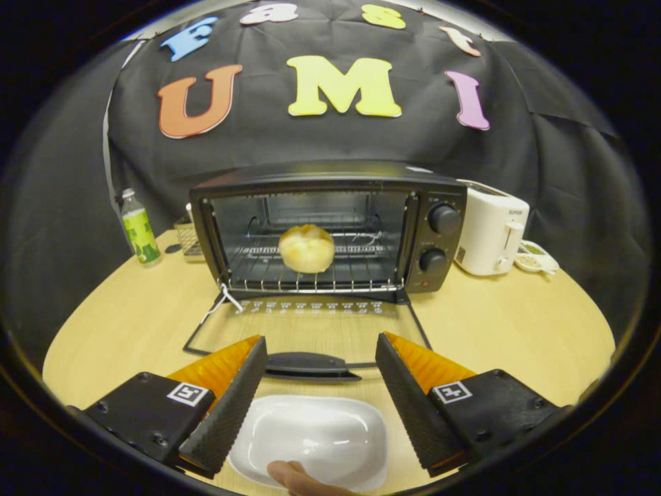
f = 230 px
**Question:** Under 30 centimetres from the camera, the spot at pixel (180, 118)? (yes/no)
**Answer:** No.

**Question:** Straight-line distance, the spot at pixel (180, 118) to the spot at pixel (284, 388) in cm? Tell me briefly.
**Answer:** Somewhere around 82.7 centimetres.

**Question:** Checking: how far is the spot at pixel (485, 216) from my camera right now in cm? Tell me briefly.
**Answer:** The depth is 28.8 centimetres.

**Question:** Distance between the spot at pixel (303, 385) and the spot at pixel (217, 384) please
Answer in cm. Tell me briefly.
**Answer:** roughly 14.0 centimetres

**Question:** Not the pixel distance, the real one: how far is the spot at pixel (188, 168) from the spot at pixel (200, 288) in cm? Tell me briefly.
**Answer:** That's roughly 46.7 centimetres.

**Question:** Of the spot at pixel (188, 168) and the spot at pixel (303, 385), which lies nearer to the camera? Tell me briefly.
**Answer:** The spot at pixel (303, 385) is nearer.

